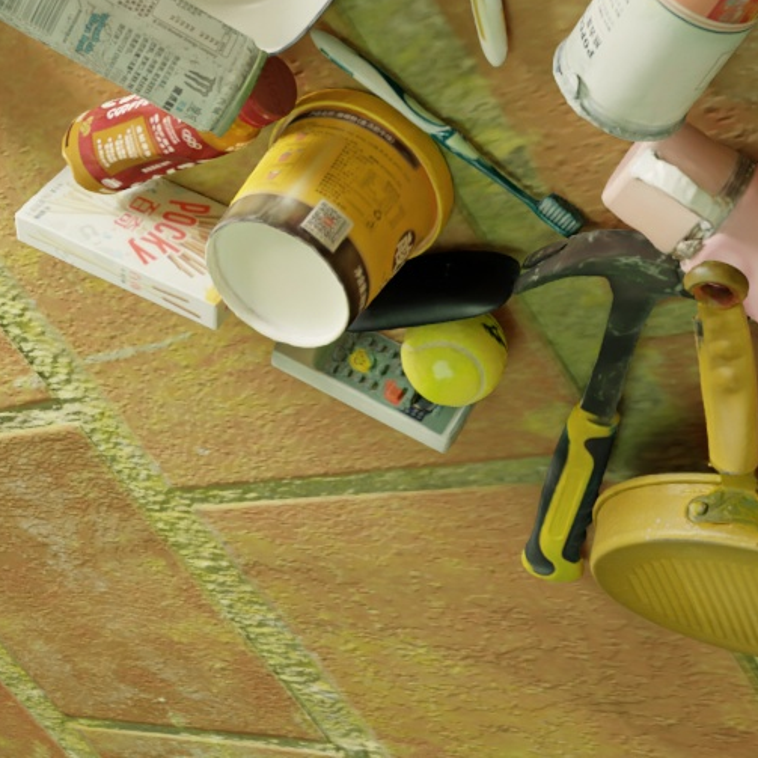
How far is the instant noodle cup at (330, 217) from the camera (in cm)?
80.2
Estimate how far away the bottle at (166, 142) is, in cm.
85.2
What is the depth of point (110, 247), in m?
0.900
